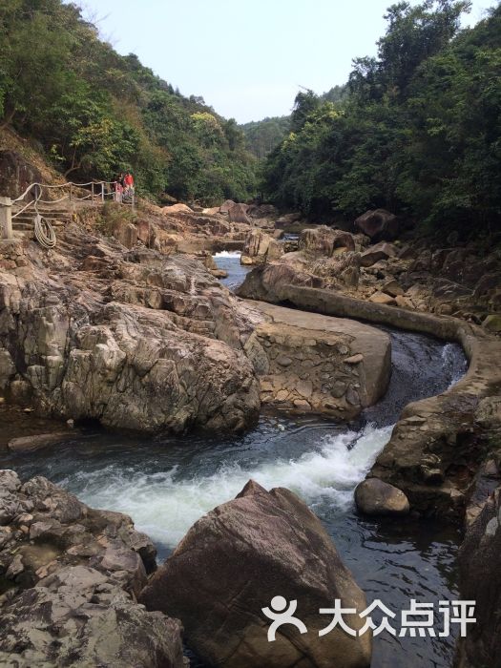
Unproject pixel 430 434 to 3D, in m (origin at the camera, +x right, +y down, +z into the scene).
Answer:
(2.78, 1.55, 8.01)

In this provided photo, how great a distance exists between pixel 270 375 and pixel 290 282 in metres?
6.54

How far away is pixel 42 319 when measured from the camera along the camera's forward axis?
32.7ft

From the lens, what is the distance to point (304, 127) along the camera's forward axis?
4509 centimetres

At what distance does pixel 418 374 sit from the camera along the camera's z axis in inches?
480

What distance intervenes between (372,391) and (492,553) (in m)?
6.81

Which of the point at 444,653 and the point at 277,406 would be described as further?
the point at 277,406

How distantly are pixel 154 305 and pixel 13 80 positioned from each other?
14.4 metres

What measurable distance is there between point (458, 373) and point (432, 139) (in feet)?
40.3

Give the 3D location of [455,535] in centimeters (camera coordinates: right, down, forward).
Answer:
(272, 267, 688)

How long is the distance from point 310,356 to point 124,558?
7.16 meters

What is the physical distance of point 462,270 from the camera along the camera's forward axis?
60.4 feet

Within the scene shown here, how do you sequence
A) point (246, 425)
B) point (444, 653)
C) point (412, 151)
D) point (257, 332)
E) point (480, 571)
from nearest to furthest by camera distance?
point (480, 571) < point (444, 653) < point (246, 425) < point (257, 332) < point (412, 151)

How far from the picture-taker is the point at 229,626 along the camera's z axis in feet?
15.4

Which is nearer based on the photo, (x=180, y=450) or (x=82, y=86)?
(x=180, y=450)

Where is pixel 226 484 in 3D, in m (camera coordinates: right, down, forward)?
(-0.37, 2.31, 7.99)

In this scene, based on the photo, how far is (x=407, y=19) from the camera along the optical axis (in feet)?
113

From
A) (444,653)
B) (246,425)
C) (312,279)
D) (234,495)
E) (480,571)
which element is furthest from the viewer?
(312,279)

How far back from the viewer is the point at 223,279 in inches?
828

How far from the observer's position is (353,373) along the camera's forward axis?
36.6 feet

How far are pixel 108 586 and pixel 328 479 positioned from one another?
4.61m

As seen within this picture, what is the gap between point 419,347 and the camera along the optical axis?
540 inches
